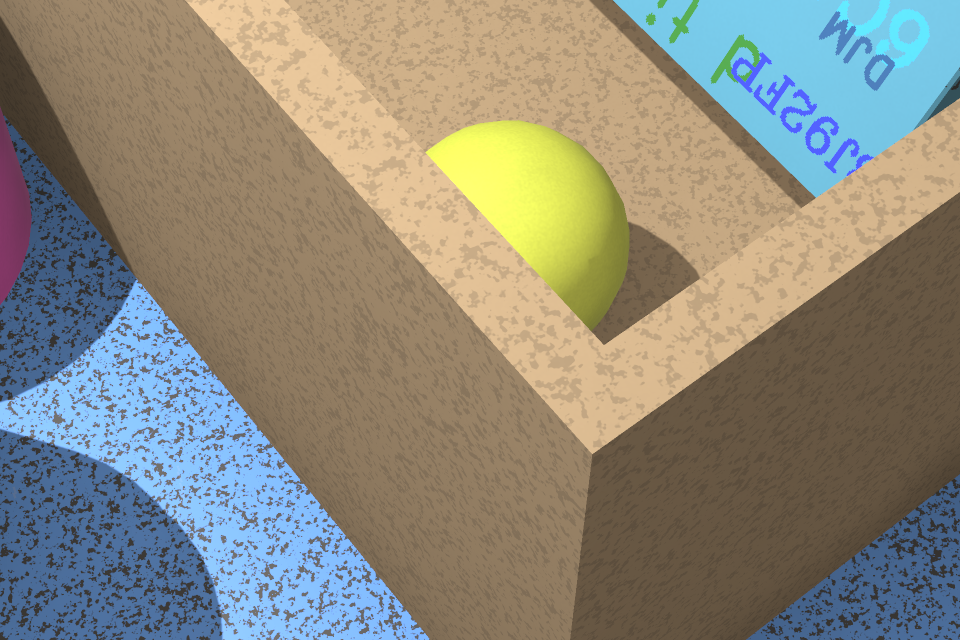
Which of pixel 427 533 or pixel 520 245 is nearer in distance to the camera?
pixel 427 533

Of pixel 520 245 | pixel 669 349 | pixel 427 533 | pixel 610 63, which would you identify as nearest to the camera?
pixel 669 349

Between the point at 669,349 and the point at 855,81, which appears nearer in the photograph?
the point at 669,349

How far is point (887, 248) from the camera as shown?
33.6cm

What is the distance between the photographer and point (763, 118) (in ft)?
1.45

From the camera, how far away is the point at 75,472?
0.50 metres

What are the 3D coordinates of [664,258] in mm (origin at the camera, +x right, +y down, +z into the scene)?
(48, -16, 529)

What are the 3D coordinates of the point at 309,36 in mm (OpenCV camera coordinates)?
(-29, -49, 354)

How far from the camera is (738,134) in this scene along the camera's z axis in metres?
0.55

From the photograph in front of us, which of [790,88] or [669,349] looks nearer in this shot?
[669,349]

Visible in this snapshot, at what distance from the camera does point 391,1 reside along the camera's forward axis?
0.57 meters

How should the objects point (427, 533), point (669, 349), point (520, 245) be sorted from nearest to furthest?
point (669, 349)
point (427, 533)
point (520, 245)

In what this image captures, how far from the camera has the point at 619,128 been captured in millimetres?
549

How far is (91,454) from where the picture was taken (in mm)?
503

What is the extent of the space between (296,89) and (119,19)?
0.225ft

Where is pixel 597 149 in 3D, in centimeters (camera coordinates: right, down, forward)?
(3.1, -4.5, 54.6)

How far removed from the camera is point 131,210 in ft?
1.60

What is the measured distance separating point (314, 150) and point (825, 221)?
0.281 feet

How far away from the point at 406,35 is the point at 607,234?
4.60 inches

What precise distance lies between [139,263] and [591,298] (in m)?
0.12

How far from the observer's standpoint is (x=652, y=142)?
547 mm

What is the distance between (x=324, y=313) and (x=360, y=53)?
7.05 inches

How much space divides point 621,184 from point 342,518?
121 millimetres
